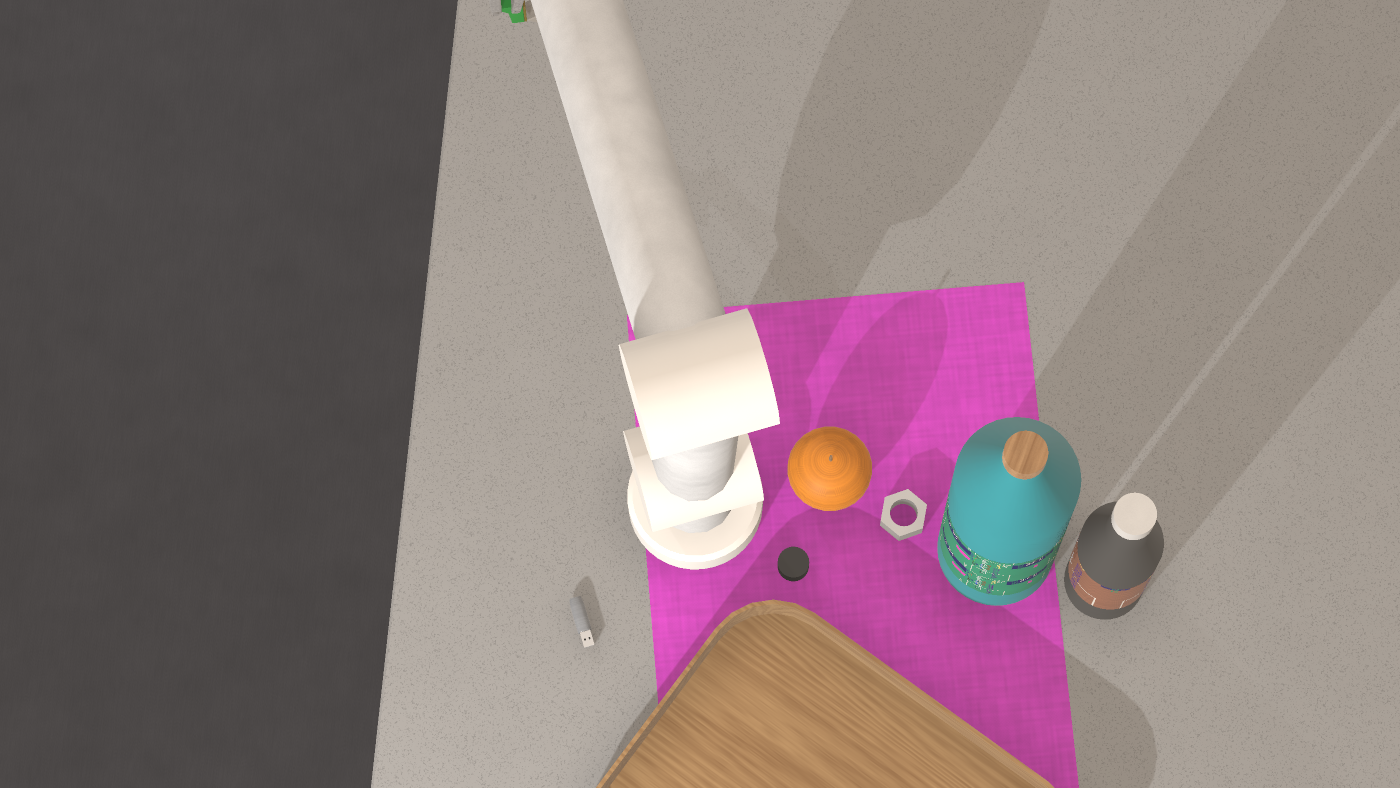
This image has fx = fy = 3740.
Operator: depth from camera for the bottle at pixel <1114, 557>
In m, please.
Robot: Close to 2.64 metres.
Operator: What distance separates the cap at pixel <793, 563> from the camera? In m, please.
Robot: I'd say 2.79 metres.
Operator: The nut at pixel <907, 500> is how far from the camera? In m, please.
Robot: Around 2.81 metres.
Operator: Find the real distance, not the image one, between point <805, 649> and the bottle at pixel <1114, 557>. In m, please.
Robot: Best guess: 0.27 metres.
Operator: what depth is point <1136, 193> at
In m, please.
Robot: It's about 2.88 metres away.
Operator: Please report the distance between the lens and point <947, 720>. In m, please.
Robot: 2.76 metres.
